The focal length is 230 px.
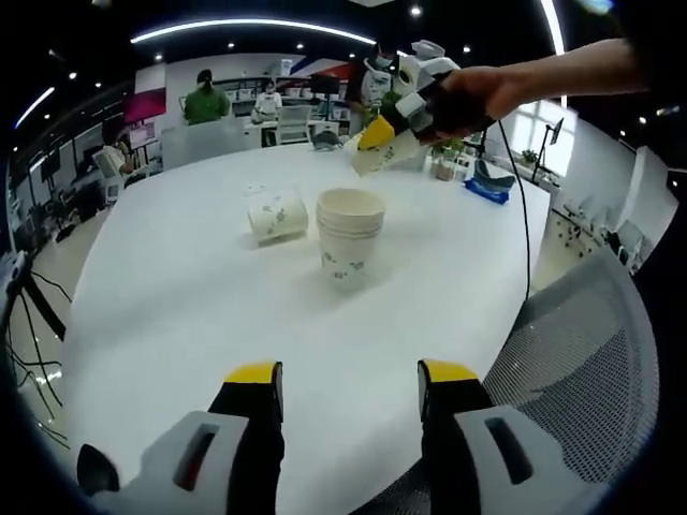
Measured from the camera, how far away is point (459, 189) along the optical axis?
70.2cm

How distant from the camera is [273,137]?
262.9 cm

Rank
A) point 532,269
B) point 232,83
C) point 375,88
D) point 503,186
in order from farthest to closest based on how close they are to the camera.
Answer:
point 232,83 > point 375,88 > point 503,186 > point 532,269

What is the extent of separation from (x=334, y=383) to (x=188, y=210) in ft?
1.602

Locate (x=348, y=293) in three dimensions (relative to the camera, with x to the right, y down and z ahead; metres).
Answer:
(-0.001, 0.044, 0.276)

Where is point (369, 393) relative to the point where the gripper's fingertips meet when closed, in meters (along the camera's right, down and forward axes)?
(0.021, 0.071, 0.053)

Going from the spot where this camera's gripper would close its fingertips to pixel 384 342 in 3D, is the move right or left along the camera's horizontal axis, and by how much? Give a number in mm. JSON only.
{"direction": "right", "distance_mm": 40}

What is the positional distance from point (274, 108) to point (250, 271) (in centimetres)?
391.3

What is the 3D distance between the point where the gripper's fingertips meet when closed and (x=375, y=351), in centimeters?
10.3

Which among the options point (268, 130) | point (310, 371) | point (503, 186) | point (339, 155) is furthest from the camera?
point (268, 130)

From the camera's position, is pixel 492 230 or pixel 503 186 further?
pixel 503 186

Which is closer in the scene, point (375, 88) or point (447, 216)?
point (447, 216)

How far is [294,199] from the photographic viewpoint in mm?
338

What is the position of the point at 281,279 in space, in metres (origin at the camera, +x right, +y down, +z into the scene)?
(-0.087, 0.028, 0.284)

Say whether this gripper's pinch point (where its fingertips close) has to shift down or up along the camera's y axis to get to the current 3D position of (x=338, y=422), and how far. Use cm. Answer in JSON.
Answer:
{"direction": "down", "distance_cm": 8.6}

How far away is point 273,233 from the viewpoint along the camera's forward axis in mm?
330

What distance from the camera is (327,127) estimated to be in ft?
9.432

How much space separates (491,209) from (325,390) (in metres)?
0.669

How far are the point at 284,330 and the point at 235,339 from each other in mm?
55

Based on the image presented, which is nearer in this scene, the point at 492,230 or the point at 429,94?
the point at 429,94

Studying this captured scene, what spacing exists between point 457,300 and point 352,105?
159.4 cm

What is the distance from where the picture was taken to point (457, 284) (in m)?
0.305

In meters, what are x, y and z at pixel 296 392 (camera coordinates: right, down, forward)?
(-0.046, 0.118, 0.171)

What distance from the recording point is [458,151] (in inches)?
28.90

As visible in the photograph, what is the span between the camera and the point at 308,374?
7.35 inches

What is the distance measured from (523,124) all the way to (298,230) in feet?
19.450

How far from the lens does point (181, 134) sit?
72.5 cm
